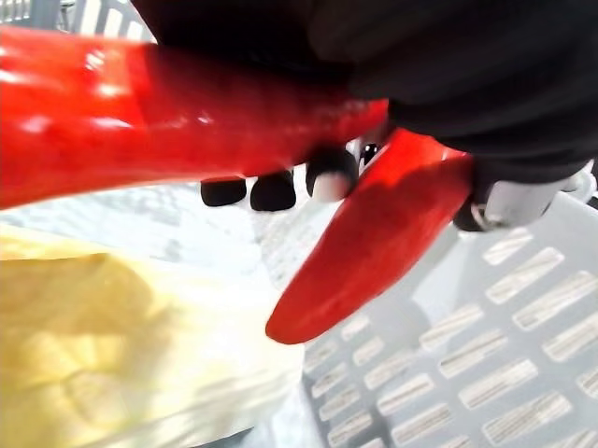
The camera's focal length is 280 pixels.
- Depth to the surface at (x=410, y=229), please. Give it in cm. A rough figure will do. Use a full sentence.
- From the viewpoint of this photo, the surface at (x=410, y=229) is 10 centimeters away.
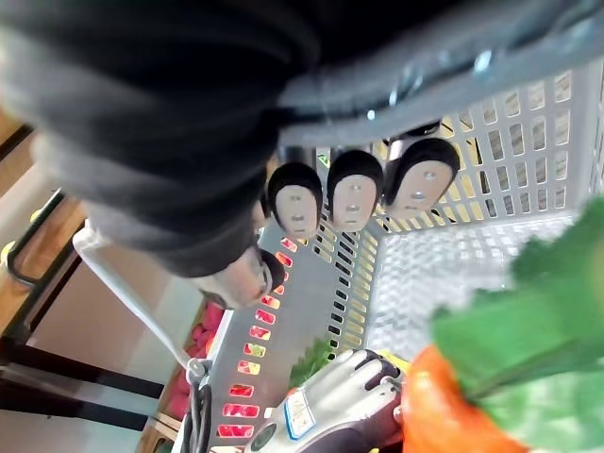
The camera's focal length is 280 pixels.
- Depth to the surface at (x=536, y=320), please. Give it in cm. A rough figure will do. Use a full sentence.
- From the viewpoint of this photo, the surface at (x=536, y=320) is 9 centimeters away.
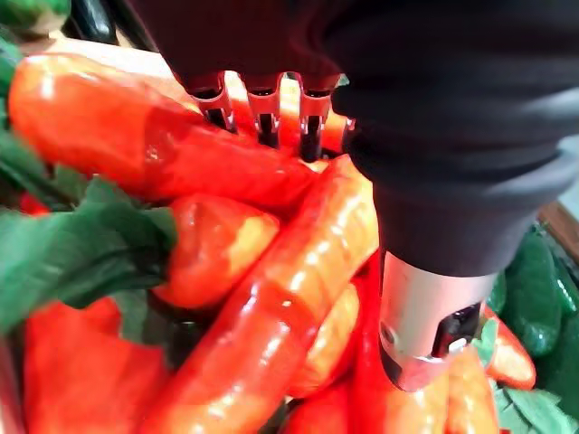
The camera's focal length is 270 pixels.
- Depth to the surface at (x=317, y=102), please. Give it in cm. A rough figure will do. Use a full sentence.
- From the viewpoint of this photo, the surface at (x=317, y=102) is 11 centimeters away.
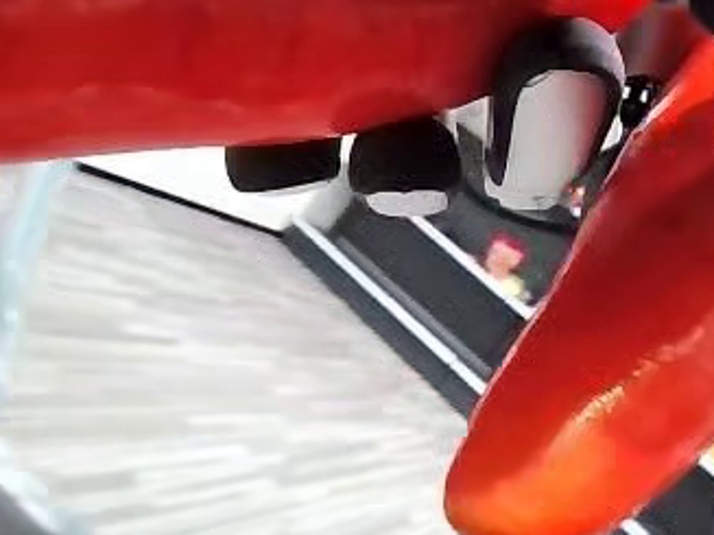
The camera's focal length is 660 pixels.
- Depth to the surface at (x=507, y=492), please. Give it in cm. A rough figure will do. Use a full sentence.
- From the viewpoint of this photo, the surface at (x=507, y=492) is 8 centimeters away.
